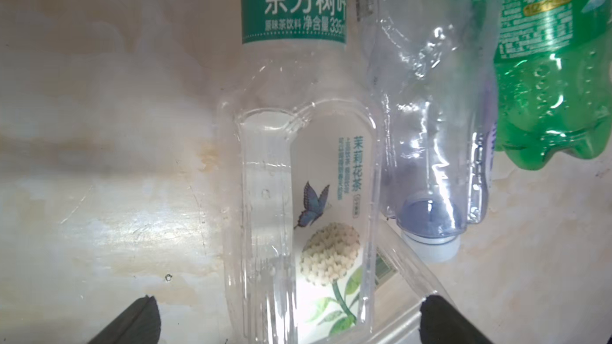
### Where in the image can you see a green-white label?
(307, 216)

